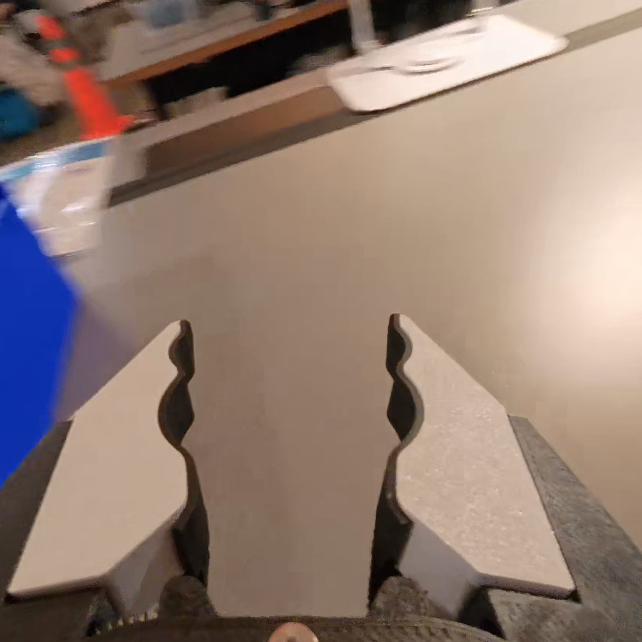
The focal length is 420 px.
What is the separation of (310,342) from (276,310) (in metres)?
0.04

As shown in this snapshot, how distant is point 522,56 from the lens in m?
0.51

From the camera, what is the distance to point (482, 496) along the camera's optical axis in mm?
73

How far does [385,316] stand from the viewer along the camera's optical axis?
0.29 metres

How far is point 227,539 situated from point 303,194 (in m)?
0.31

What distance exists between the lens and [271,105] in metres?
0.57

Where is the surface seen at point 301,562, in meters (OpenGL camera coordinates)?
(-0.010, -0.117, -0.190)

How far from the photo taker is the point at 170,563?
65mm

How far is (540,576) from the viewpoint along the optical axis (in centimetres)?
6.1

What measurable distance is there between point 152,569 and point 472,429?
0.216 feet

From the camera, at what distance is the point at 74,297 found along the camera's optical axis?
362mm

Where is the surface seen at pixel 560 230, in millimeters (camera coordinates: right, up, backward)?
(164, 59, -315)

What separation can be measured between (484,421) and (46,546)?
0.08 m

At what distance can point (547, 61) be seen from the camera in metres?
0.49

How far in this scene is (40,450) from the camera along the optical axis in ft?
0.25

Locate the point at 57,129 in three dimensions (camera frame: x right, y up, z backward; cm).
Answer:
(-219.7, 154.2, -354.8)
